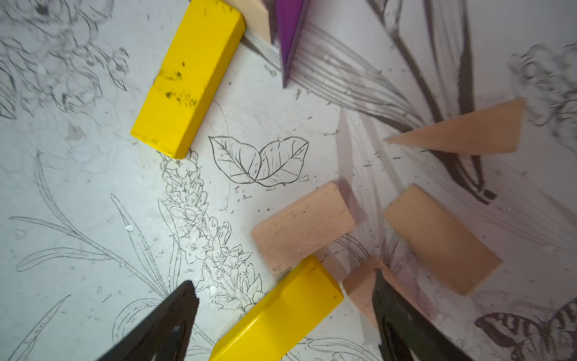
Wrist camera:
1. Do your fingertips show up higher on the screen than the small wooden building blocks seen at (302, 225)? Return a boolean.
false
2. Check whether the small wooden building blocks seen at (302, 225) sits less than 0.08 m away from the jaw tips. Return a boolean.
true
